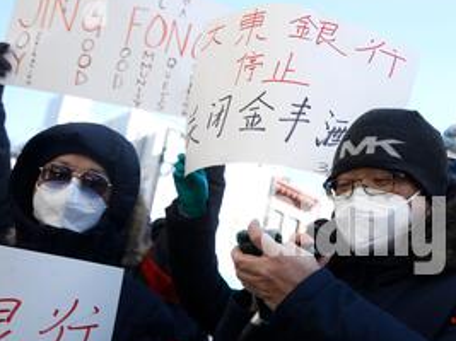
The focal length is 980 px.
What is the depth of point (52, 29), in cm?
238.8
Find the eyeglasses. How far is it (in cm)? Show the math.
Position in the image: (366, 184)
Opposite edges: (325, 190), (405, 178)
Apparent size = √((405 − 325)² + (190 − 178)²) = 81 px
Physical size ≈ 16.0 cm
Depth = focal length × physical size ÷ apparent size = 980 × 16.0 ÷ 81 = 193.6 cm
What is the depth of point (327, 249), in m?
1.897
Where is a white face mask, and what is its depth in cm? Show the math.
Position in the image: (373, 222)
Opposite edges: (335, 217), (409, 227)
Apparent size = √((409 − 335)² + (227 − 217)²) = 75 px
Physical size ≈ 14.2 cm
Depth = focal length × physical size ÷ apparent size = 980 × 14.2 ÷ 75 = 185.5 cm
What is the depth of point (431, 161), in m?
1.966
